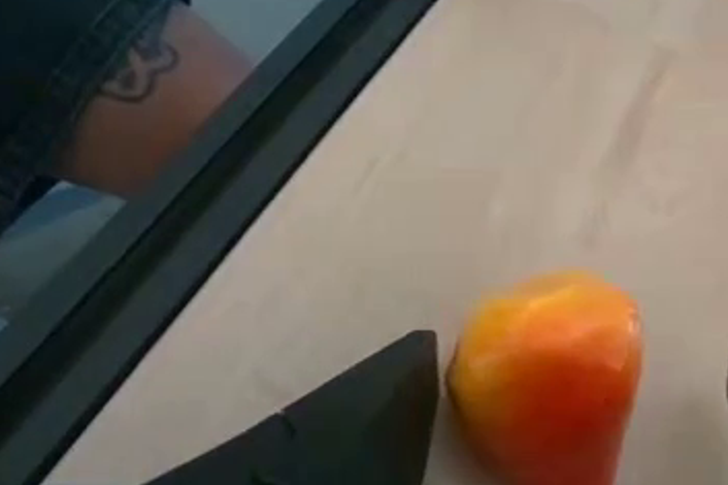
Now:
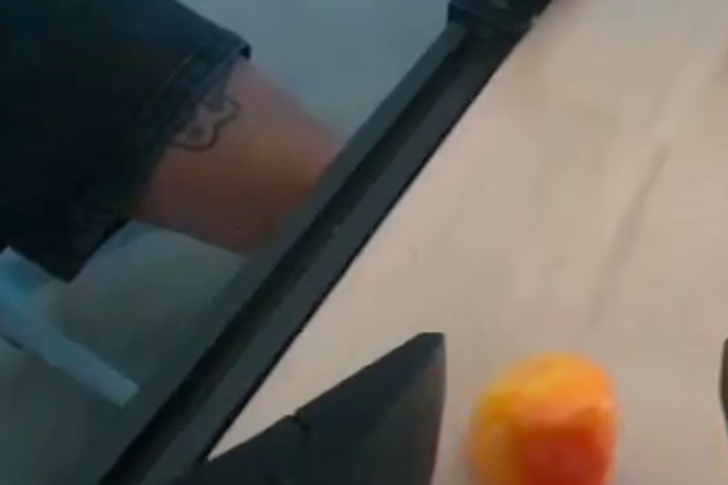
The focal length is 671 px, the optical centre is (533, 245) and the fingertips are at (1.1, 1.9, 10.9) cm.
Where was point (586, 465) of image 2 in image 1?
[601, 404]
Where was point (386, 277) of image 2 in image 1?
[332, 197]
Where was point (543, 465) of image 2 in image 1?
[548, 405]
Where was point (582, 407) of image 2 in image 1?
[601, 328]
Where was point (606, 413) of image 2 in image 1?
[629, 337]
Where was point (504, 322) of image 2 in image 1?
[482, 248]
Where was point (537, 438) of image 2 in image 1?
[543, 369]
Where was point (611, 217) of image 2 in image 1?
[607, 129]
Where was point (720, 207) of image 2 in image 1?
out of view
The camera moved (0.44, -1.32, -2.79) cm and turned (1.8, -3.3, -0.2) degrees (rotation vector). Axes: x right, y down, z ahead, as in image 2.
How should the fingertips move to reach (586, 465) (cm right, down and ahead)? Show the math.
Same point in image 1: (601, 404)
Lens distortion: small
Without the rotation = (601, 404) rotated by (-1.8, 3.3, 0.2) degrees = (640, 428)
Disparity in x = 640 - 586 = 54 px
Pixels from centre = 640 - 533 = 107 px
Depth = (focal length * move right - pixels from centre * move ahead) / disparity = (671 * 0.44 - 107 * (-2.79)) / 54 = (295.24 - (-298.53)) / 54 = 593.77 / 54 = 11.0 cm
Right of the camera = (x - centre x) * depth / focal length = (586 - 533) * 11.0 / 671 = 0.9 cm
Down from the camera = (y - centre y) * depth / focal length = (465 - 245) * 11.0 / 671 = 3.6 cm
Offset = (right, down, depth) - fingertips = (0.9, 3.6, 11.0) - (1.1, 1.9, 10.9) = (-0.2, 1.7, 0.1) cm
Between the fingers? maybe
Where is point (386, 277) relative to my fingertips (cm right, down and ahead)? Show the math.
Same point in image 1: (332, 197)
Lens distortion: small
Without the rotation = (332, 197) rotated by (-1.8, 3.3, 0.2) degrees = (374, 218)
Disparity in y = 218 - 277 = -59 px
Pixels from centre = 218 - 245 = -27 px
Depth = (focal length * move down - pixels from centre * move ahead) / disparity = (671 * (-1.32) - (-27) * (-2.79)) / (-59) = (-885.72 - 75.33) / (-59) = -961.05 / (-59) = 16.3 cm
Right of the camera = (x - centre x) * depth / focal length = (386 - 533) * 16.3 / 671 = -3.6 cm
Down from the camera = (y - centre y) * depth / focal length = (277 - 245) * 16.3 / 671 = 0.8 cm
Offset = (right, down, depth) - fingertips = (-3.6, 0.8, 16.3) - (1.1, 1.9, 10.9) = (-4.7, -1.1, 5.4) cm
Between the fingers? no
